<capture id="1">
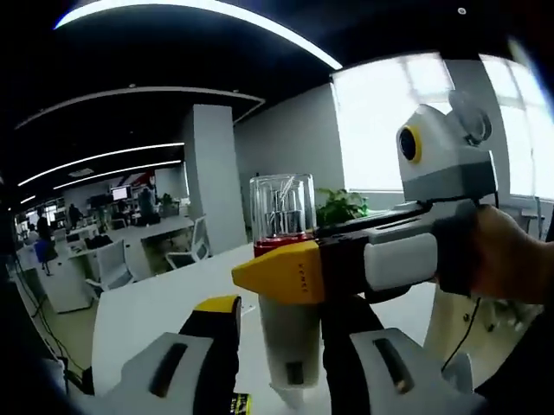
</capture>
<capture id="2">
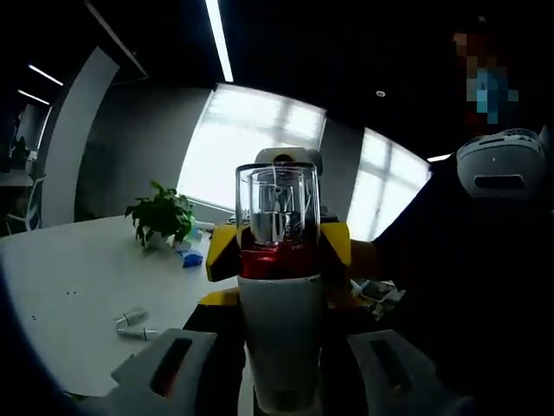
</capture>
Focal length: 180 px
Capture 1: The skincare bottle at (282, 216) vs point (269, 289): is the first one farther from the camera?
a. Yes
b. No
a
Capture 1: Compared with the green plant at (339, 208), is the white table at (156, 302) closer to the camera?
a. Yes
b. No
a
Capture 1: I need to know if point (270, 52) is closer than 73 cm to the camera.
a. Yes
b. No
b
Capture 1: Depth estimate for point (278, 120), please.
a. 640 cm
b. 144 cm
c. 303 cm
c
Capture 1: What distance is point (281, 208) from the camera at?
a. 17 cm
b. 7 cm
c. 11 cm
c
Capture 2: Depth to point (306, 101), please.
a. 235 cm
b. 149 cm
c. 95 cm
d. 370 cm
a
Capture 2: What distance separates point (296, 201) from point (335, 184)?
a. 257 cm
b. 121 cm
a
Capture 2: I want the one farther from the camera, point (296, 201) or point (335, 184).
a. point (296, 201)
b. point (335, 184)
b
